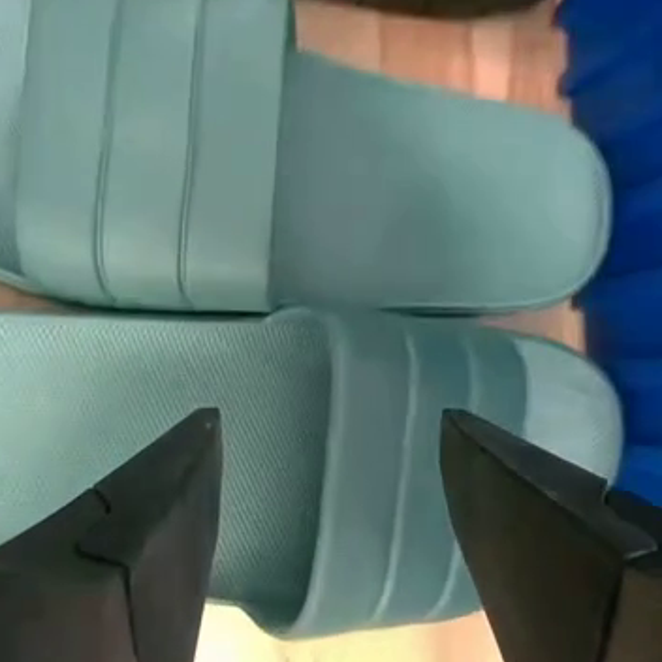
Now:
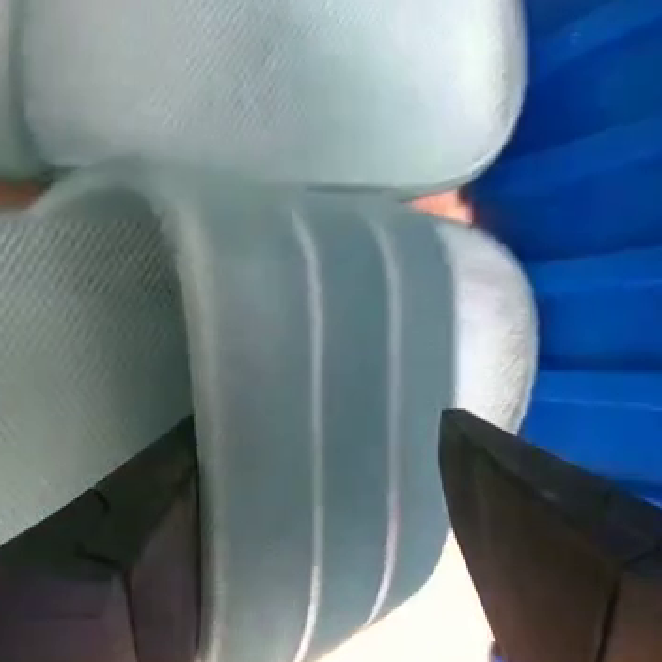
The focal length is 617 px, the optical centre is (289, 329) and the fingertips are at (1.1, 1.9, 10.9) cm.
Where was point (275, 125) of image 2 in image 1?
[427, 271]
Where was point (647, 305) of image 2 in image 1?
out of view
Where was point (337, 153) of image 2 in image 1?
[469, 288]
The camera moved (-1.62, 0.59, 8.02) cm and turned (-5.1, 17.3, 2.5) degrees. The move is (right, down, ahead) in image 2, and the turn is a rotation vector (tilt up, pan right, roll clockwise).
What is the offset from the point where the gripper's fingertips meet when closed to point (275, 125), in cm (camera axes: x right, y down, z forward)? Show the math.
Match in image 1: (427, 271)
Lens distortion: small
Without the rotation = (427, 271) rotated by (5.1, -17.3, -2.5) degrees = (235, 214)
Disparity in y = 214 − 125 = 89 px
Pixels from centre = 214 − 329 = -115 px
Depth = (focal length × move down − pixels from centre × move ahead) / disparity = (617 × 0.59 − (-115) × 8.02) / 89 = (364.03 − (-922.3)) / 89 = 1286.33 / 89 = 14.5 cm
Right of the camera = (x − centre x) × depth / focal length = (275 − 289) × 14.5 / 617 = -0.3 cm
Down from the camera = (y − centre y) × depth / focal length = (125 − 329) × 14.5 / 617 = -4.8 cm
Offset = (right, down, depth) − fingertips = (-0.3, -4.8, 14.5) − (1.1, 1.9, 10.9) = (-1.4, -6.7, 3.6) cm
Between the fingers? no
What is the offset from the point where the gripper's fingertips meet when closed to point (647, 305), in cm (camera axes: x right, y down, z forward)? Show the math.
Match in image 1: out of view, so can't triangulate
Depth ≈ 14.9 cm
Right of the camera = (x − centre x) × depth / focal length = (647 − 289) × 14.9 / 617 = 8.6 cm
Down from the camera = (y − centre y) × depth / focal length = (305 − 329) × 14.9 / 617 = -0.6 cm
Offset = (right, down, depth) − fingertips = (8.6, -0.6, 14.9) − (1.1, 1.9, 10.9) = (7.5, -2.5, 4.0) cm
Between the fingers? no
